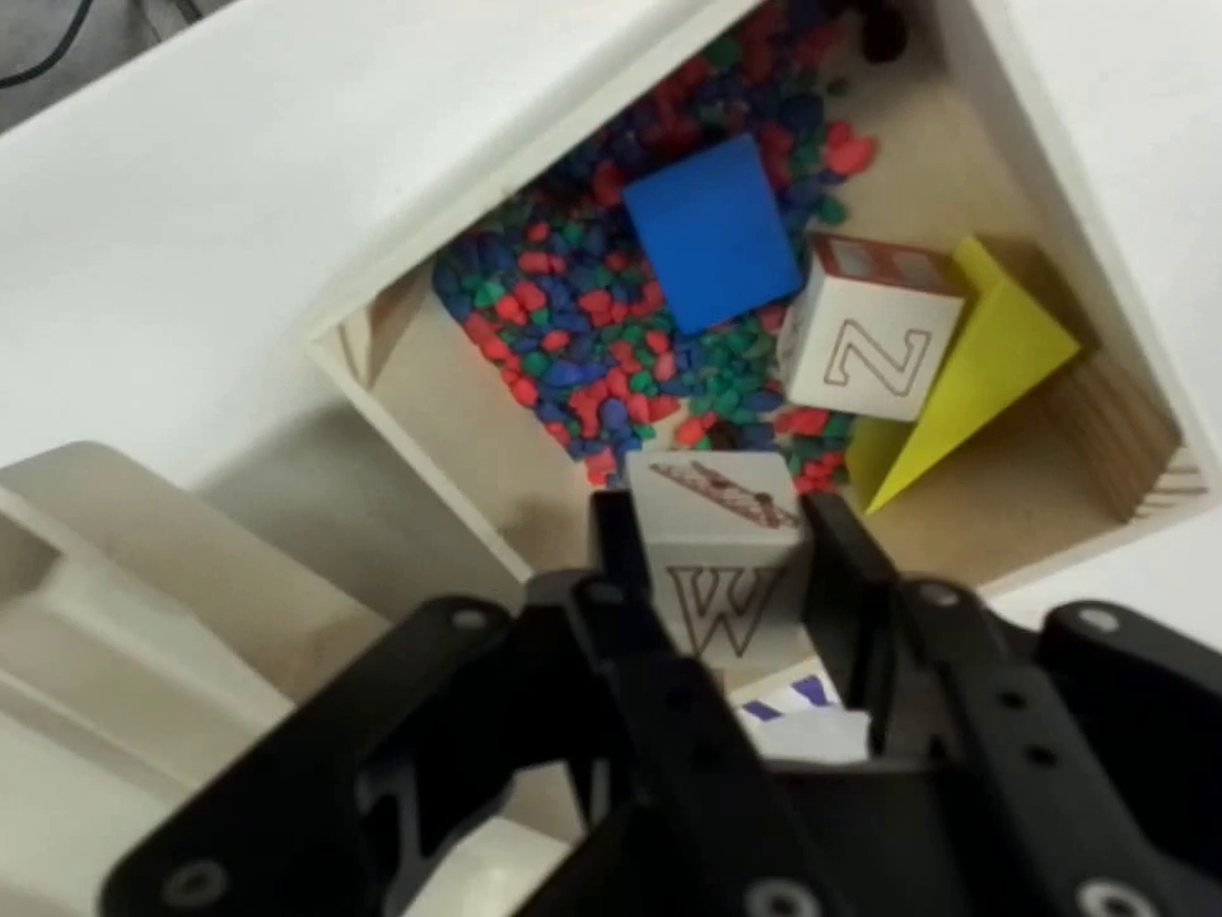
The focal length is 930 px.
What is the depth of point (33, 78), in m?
1.122
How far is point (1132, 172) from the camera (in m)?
0.205
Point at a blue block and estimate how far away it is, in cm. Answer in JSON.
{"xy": [716, 236], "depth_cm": 20.0}
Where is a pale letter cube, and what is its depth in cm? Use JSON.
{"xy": [724, 606], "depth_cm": 16.6}
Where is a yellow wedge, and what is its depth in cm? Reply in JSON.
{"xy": [966, 383], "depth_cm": 20.4}
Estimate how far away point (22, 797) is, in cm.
37.2
